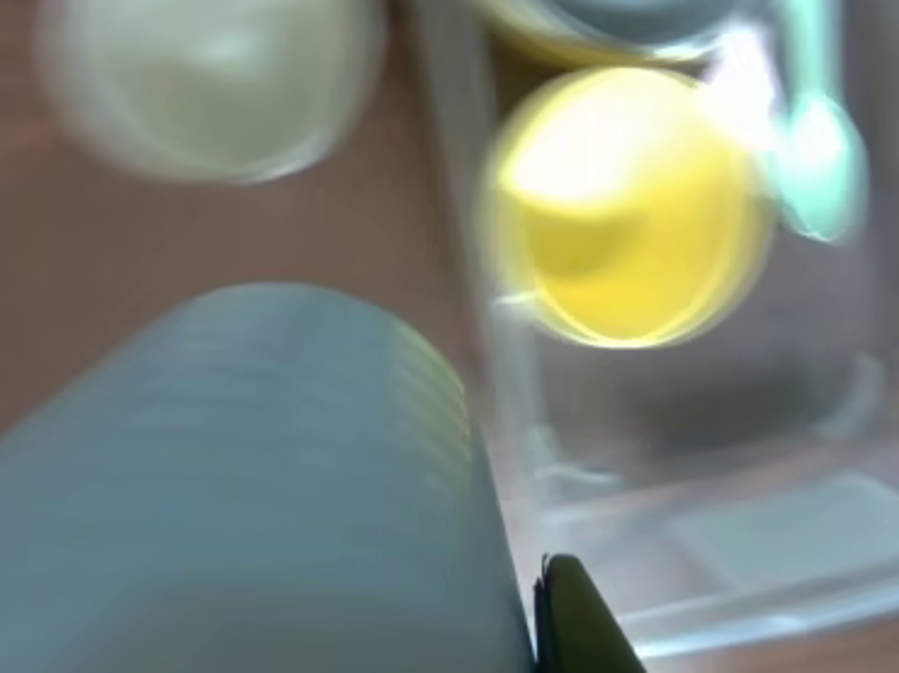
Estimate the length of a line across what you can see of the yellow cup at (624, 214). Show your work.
Real size ≈ 8.5 cm
Endpoints: (539, 94), (704, 327)
Size in pixels = √((704 - 539)² + (327 - 94)²) = 286 px
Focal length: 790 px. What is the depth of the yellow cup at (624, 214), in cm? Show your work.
Distance from the camera = focal length × real size / size in pixels = 790 × 8.5 / 286 = 23.5 cm
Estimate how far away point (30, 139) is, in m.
0.28
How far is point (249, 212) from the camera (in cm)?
29.0
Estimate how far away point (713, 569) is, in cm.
32.3
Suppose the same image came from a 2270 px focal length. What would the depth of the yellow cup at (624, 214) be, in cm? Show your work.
Distance from the camera = focal length × real size / size in pixels = 2270 × 8.5 / 286 = 67.5 cm
